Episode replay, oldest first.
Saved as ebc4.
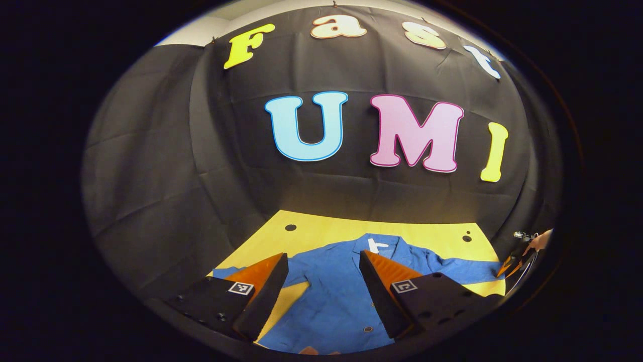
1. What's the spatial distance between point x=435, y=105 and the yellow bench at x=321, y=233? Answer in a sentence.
Going straight from point x=435, y=105 to the yellow bench at x=321, y=233 covers 0.745 m.
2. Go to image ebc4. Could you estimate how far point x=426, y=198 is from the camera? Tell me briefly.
Measured from the camera, point x=426, y=198 is 0.579 m away.
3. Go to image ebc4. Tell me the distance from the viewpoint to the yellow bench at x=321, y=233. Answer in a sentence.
Relative to the camera, the yellow bench at x=321, y=233 sits at a depth of 0.689 m.
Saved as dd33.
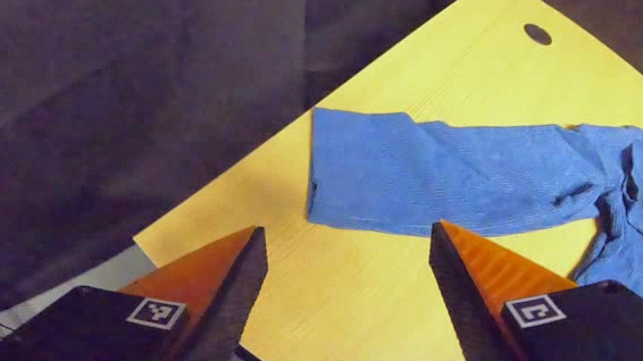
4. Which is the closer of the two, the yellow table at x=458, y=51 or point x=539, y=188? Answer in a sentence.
Of the two, the yellow table at x=458, y=51 and point x=539, y=188, the one nearest the camera is point x=539, y=188.
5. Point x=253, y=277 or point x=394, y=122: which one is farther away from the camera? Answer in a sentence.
Checking point x=253, y=277 against point x=394, y=122, the farther from the camera turns out to be point x=394, y=122.
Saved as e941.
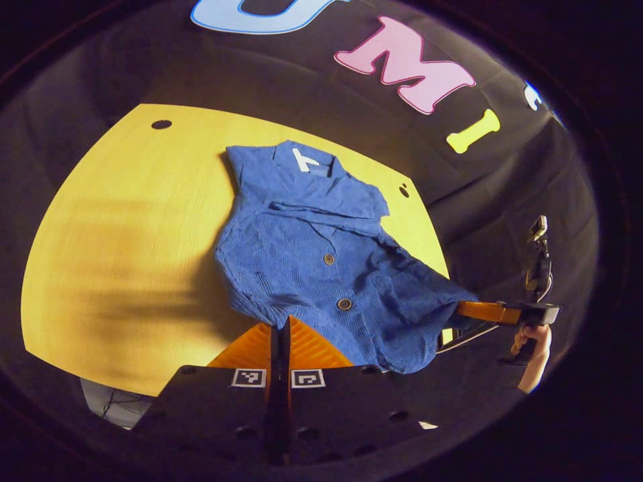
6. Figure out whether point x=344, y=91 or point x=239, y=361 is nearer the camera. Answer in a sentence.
Comparing how far point x=239, y=361 and point x=344, y=91 are from the camera, the nearer is point x=239, y=361.
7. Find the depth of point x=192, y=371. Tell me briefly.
Point x=192, y=371 is at a depth of 0.062 m.
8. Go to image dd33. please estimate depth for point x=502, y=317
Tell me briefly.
Along the camera's viewing axis, point x=502, y=317 is 0.081 m out.
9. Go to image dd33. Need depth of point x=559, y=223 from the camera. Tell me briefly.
Point x=559, y=223 has a depth from the camera of 0.368 m.
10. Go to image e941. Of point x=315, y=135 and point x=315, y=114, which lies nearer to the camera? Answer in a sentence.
Measured from the camera, the closer of point x=315, y=135 and point x=315, y=114 is point x=315, y=114.
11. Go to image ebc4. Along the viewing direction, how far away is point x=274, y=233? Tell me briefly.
The distance between the lens and point x=274, y=233 is 0.693 m.
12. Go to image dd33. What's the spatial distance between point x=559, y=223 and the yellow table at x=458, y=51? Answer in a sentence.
The real-world distance between point x=559, y=223 and the yellow table at x=458, y=51 is approximately 0.300 m.
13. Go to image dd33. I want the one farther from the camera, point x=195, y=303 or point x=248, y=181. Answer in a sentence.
Comparing point x=195, y=303 with point x=248, y=181, the object at greater depth is point x=248, y=181.
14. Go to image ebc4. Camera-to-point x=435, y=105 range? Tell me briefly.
The camera's distance to point x=435, y=105 comes out to 0.379 m.
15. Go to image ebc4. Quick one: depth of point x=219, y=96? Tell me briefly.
Measured from the camera, point x=219, y=96 is 0.575 m away.
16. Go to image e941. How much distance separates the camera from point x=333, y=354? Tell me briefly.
The depth of point x=333, y=354 is 0.095 m.
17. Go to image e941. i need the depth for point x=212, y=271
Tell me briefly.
The depth of point x=212, y=271 is 0.275 m.
